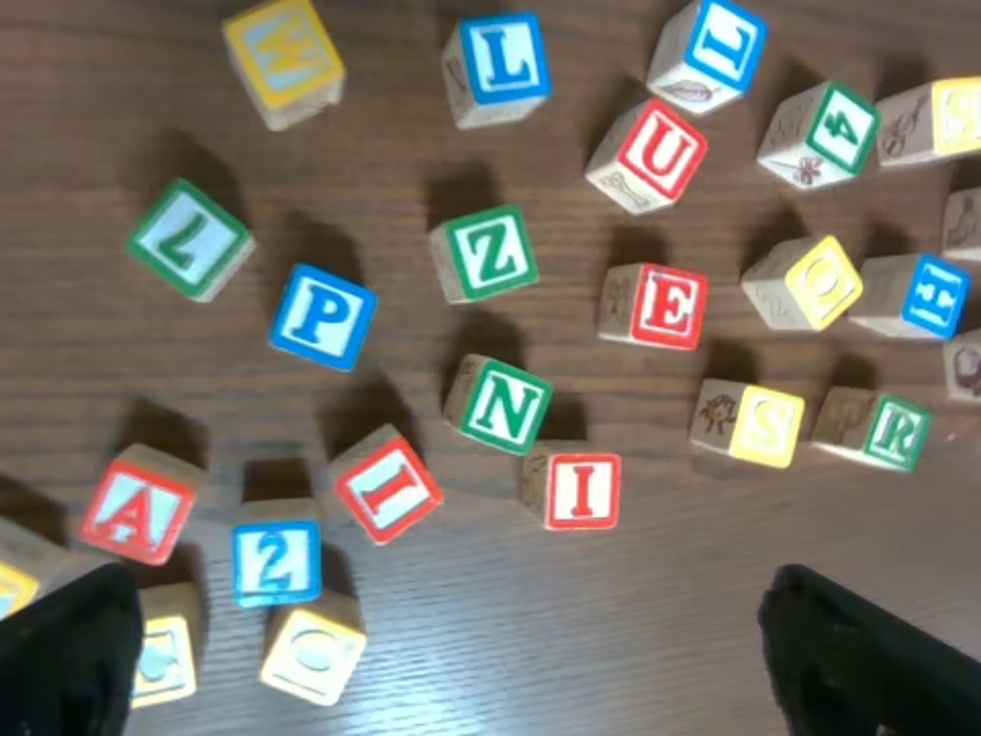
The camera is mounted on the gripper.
How much up-down offset separates the yellow cube located at (315, 640) from the TCP's approach line in the tool frame? -> 4.8 inches down
Is the gap between the fingertips and the green cube located at (193, 244) smaller than 14 inches? Answer yes or no. -> Yes
Determine if the end effector, advanced 3 inches along its pointing direction, would still be short of the yellow cube located at (315, 640). Answer yes or no. -> Yes
